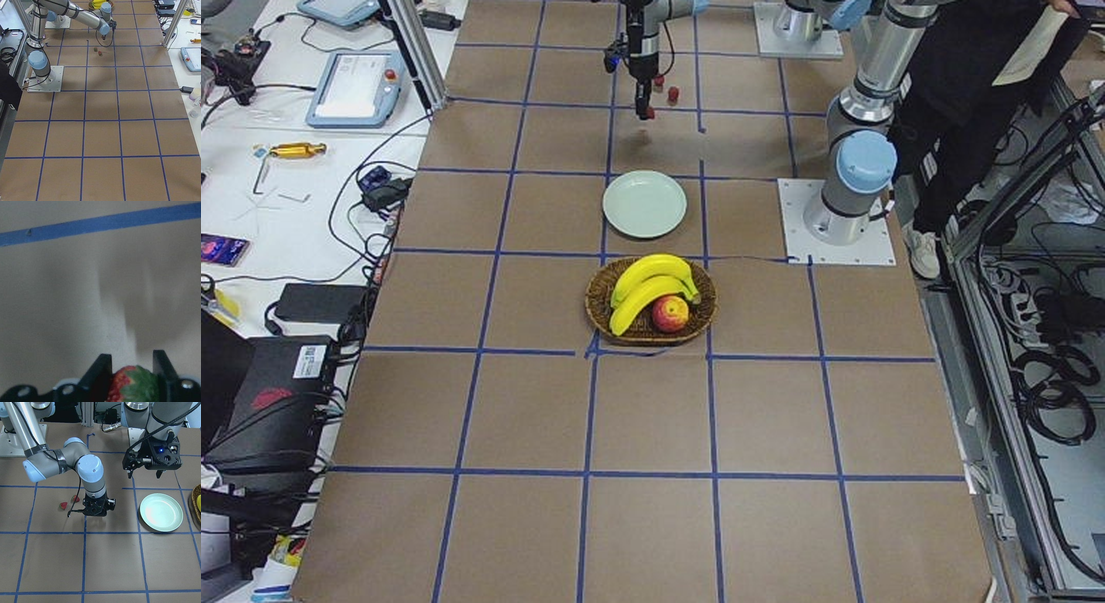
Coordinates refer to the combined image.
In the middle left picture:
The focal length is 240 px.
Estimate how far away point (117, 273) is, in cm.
16.8
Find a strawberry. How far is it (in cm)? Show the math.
Location: (132, 385)
Opposite edges: (112, 383), (158, 383)
Apparent span = 158 - 112 = 46 px
Real span ≈ 2.5 cm
Depth = focal length · real span / apparent span = 240 · 2.5 / 46 = 13.0 cm
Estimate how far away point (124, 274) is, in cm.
16.7
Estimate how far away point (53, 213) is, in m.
0.169
